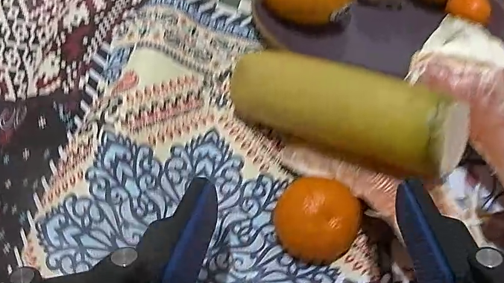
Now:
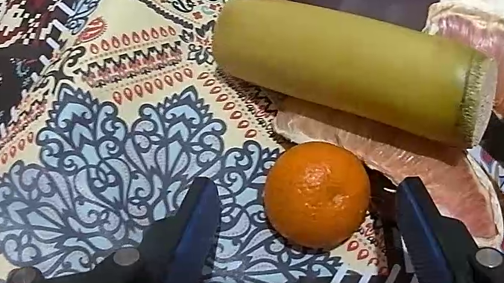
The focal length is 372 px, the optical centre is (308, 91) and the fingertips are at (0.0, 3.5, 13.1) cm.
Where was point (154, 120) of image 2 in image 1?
[184, 158]
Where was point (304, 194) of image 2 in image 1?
[307, 216]
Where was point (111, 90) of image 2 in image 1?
[147, 134]
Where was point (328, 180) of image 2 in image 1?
[325, 205]
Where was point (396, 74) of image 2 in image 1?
[379, 117]
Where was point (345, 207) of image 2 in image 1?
[340, 227]
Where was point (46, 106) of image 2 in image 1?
[92, 149]
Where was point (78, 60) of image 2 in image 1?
[117, 109]
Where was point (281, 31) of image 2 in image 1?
[286, 84]
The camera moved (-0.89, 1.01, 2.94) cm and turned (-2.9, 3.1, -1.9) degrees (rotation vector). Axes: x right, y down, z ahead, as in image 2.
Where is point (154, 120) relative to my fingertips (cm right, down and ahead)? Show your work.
Match in image 1: (184, 158)
Lens distortion: too large to triangulate
Estimated depth ≈ 14.0 cm
Right of the camera ≈ -6.2 cm
Down from the camera ≈ 1.2 cm
From the fingertips = (right, down, depth) - fingertips = (-6.2, 1.2, 14.0) - (0.0, 3.5, 13.1) = (-6.2, -2.3, 0.9) cm
If I closed now, would that point be between the fingertips? no
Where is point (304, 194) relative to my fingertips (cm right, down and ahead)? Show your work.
Match in image 1: (307, 216)
Lens distortion: small
Corrected for the turn = (307, 216) rotated by (2.9, -3.1, 1.9) degrees = (283, 195)
Parallax in x = 283 - 304 = -21 px
Pixels from centre = 283 - 308 = -25 px
Depth = (focal length × move right - pixels from centre × move ahead) / parallax = (372 × (-0.89) - (-25) × 2.94) / (-21) = (-331.08 - (-73.5)) / (-21) = -257.58 / (-21) = 12.3 cm
Right of the camera = (x - centre x) × depth / focal length = (304 - 308) × 12.3 / 372 = -0.1 cm
Down from the camera = (y - centre y) × depth / focal length = (194 - 91) × 12.3 / 372 = 3.4 cm
From the fingertips = (right, down, depth) - fingertips = (-0.1, 3.4, 12.3) - (0.0, 3.5, 13.1) = (-0.1, -0.1, -0.8) cm
If I closed now, would that point be between the fingertips? yes
